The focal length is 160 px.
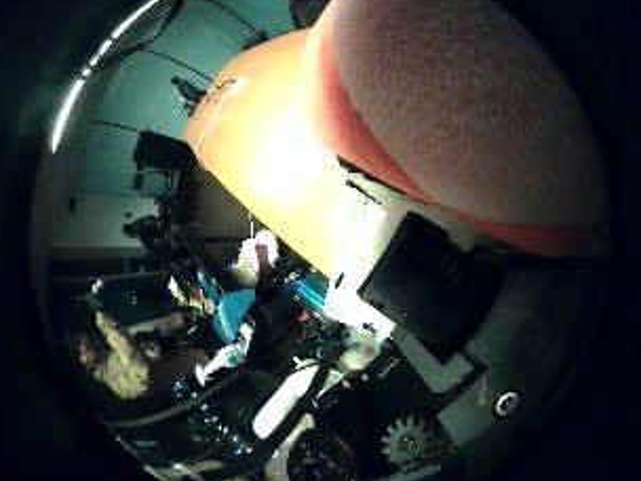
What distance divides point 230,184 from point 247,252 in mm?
674

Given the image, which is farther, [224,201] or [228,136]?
[224,201]

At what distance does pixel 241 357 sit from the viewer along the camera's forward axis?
57.3 cm

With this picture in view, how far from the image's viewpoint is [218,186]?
231.6cm

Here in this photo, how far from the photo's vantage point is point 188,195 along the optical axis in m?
2.887

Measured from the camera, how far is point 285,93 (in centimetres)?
59.5

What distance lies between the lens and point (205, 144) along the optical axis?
0.937 m

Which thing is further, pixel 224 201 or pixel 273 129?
pixel 224 201

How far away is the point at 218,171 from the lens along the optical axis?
81.0cm

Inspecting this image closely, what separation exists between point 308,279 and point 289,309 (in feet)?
0.680

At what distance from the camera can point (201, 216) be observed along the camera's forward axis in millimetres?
2545

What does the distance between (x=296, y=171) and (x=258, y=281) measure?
38.41 inches

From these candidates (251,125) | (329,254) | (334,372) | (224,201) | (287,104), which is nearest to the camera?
(334,372)

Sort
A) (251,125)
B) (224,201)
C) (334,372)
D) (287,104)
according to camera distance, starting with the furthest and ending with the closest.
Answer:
(224,201) → (251,125) → (287,104) → (334,372)

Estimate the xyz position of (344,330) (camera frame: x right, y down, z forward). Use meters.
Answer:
(0.086, 0.318, 0.516)

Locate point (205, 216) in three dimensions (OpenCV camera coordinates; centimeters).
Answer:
(-209.4, -42.3, 246.7)

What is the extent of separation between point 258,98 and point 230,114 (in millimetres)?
276

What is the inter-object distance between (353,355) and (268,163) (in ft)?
2.458

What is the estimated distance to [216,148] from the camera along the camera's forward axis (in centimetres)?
84.6

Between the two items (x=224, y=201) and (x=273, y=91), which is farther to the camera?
(x=224, y=201)

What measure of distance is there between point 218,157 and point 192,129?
1.037 meters

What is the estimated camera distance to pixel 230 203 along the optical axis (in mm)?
2137

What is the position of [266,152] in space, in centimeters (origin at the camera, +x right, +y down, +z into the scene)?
(-24.4, -39.4, 63.3)
